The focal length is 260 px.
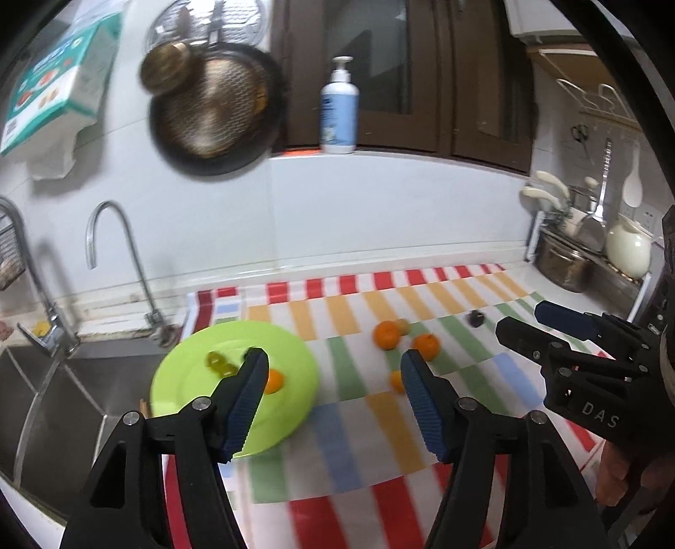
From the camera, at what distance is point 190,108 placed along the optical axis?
0.260 metres

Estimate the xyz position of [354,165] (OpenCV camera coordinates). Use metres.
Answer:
(0.034, -0.211, 0.415)

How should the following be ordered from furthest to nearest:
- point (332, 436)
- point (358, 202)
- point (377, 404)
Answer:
point (358, 202) → point (377, 404) → point (332, 436)

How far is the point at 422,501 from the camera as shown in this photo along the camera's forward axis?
0.173 metres

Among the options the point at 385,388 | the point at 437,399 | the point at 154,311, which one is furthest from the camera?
the point at 154,311

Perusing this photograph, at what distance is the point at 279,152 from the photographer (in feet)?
1.380

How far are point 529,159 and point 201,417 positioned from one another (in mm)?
925

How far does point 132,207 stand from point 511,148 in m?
0.916

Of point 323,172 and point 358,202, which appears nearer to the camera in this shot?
point 323,172

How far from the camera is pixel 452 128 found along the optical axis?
1.570 ft

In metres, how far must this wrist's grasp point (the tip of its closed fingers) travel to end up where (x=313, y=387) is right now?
0.173

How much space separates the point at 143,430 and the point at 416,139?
0.606m

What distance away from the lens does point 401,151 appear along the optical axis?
0.483m

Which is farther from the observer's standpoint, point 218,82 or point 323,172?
point 323,172

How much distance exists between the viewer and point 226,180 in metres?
0.372

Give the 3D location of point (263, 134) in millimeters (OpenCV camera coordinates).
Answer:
(-105, -226, 327)

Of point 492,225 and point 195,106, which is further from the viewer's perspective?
point 492,225

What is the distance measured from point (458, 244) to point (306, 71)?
504mm

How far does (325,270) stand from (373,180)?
18.9 cm

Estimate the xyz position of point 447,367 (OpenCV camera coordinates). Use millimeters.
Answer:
(158, 112, 324)

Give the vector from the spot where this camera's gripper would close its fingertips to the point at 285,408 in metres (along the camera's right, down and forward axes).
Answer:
(-0.054, 0.100, 0.132)

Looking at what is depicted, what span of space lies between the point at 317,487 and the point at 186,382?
211mm

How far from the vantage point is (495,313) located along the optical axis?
0.426 metres

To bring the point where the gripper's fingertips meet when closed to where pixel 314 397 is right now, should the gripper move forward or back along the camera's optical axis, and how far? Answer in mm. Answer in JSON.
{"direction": "forward", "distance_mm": 140}

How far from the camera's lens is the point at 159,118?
0.834ft

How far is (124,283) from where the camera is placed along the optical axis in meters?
0.398

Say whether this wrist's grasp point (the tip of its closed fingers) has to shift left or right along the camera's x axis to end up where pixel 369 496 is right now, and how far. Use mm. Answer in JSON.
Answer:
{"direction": "right", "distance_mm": 33}
